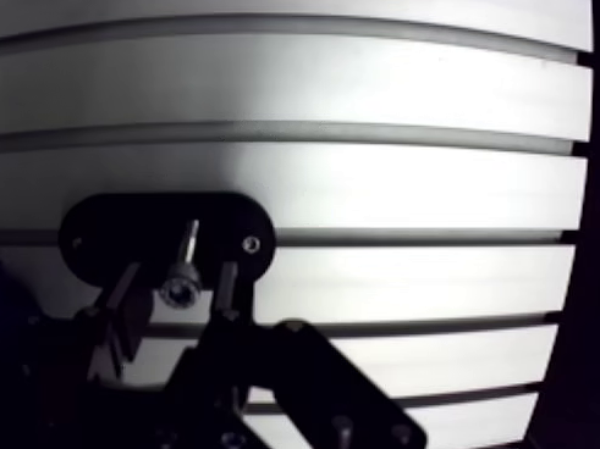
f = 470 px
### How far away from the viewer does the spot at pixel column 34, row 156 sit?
20.2 cm

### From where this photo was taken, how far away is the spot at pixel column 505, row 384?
25.7 cm

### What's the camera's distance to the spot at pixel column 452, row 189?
22.2 cm

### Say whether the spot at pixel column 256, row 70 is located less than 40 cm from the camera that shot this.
Yes

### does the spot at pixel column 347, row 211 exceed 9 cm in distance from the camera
Yes

